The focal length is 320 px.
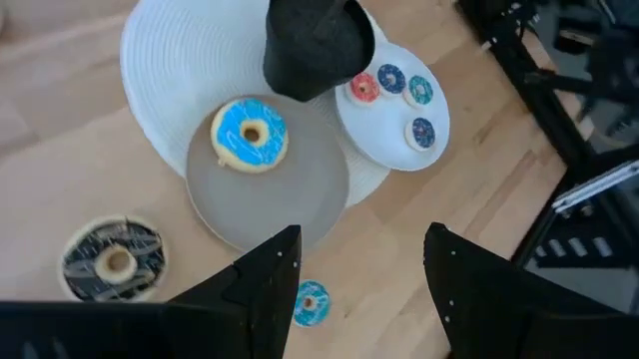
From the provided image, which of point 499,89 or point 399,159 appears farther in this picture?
point 499,89

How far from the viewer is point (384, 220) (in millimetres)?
433

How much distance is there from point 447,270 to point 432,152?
1.381ft

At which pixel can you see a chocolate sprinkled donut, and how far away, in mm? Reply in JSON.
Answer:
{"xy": [111, 260], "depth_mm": 274}

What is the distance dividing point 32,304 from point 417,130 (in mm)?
470

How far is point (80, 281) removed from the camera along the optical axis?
26.0 cm

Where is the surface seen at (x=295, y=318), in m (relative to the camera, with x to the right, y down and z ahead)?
(-0.029, 0.143, 0.338)

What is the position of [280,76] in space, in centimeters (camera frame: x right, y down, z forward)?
(-4.7, -11.9, 36.0)

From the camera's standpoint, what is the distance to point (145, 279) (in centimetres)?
28.0

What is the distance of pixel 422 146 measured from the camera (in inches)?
18.20

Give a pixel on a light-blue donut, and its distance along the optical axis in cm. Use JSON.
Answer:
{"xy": [250, 135], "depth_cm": 35.9}

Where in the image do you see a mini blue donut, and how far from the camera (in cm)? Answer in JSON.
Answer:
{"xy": [311, 301], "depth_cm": 34.9}

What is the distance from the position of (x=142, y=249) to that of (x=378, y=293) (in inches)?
10.72

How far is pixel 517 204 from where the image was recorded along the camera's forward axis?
1.829 ft

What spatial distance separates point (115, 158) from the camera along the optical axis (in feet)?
1.032

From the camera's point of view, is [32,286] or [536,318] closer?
[536,318]

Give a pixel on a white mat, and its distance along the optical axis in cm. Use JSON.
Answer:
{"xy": [190, 60], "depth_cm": 36.7}

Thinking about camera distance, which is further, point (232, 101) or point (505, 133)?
point (505, 133)

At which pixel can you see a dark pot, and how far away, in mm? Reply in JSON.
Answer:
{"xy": [315, 45], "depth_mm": 342}

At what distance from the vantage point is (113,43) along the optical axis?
33.7 cm

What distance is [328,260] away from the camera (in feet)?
1.268

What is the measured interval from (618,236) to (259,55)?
30.06 inches
